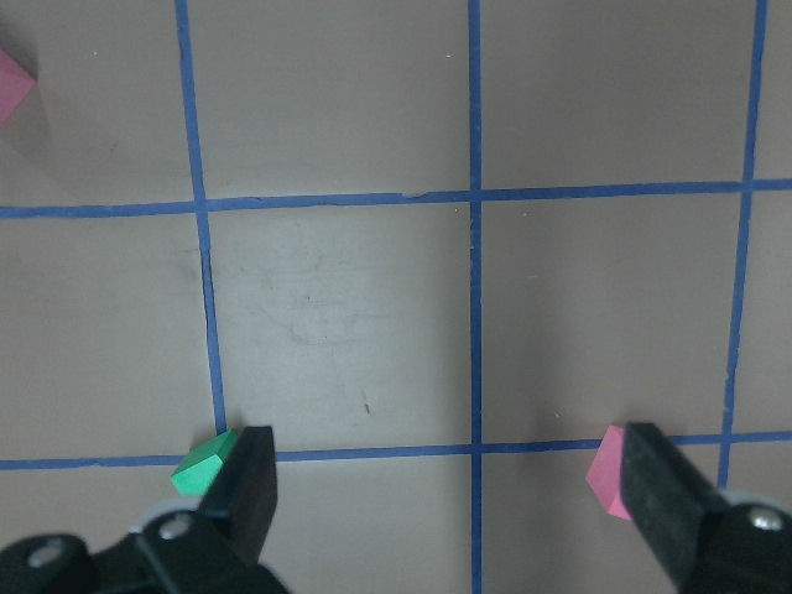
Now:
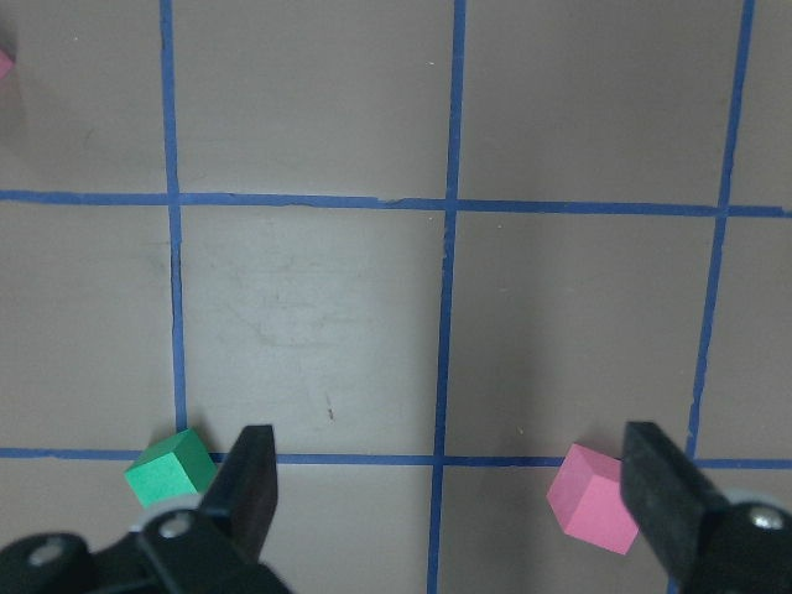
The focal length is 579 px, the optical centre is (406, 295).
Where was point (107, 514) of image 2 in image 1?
hidden
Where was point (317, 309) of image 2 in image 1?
[348, 307]
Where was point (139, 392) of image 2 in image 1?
[178, 398]
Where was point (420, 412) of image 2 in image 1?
[455, 403]
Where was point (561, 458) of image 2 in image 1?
[598, 440]
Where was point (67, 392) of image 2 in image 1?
[108, 402]
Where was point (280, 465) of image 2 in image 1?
[320, 462]
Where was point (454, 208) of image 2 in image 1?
[479, 199]
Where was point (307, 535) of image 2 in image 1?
[350, 529]
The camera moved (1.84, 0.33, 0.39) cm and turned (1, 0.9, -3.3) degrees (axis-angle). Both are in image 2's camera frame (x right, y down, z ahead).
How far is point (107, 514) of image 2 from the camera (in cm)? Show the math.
In image 1: hidden, so can't triangulate
Depth ≈ 54.7 cm
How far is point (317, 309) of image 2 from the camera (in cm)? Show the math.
In image 1: (348, 307)
Lens distortion: small
With the camera's turn undone = (348, 307) rotated by (-1, -0.9, 3.3) degrees = (338, 314)
Parallax in x = 338 - 317 = 21 px
Pixels from centre = 338 - 406 = -68 px
Depth = (focal length × move right - pixels from centre × move ahead) / parallax = (579 × 1.84 - (-68) × 0.39) / 21 = (1065.36 - (-26.52)) / 21 = 1091.88 / 21 = 52.0 cm
